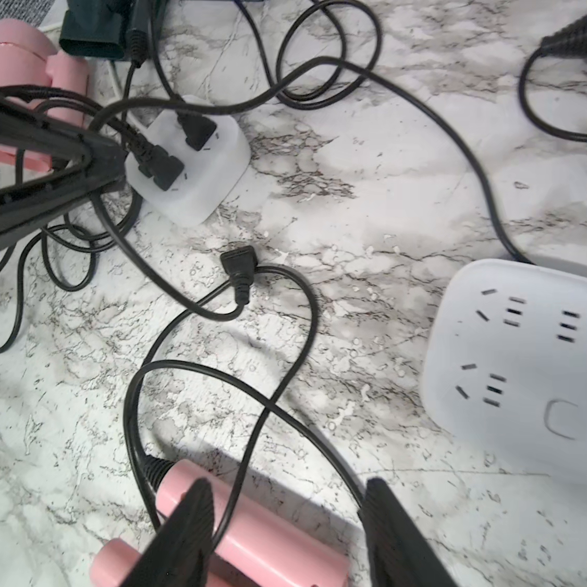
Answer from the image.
fingertip proximity the plug at (199, 126) or the pink blow dryer at (283, 559):
The pink blow dryer
required lateral move for the white power strip at (213, 166):
Left
fingers to the white power strip at (213, 166) forward along the approach axis:
9.8 in
EE vertical move in image to aim at the white power strip at (213, 166):
Up
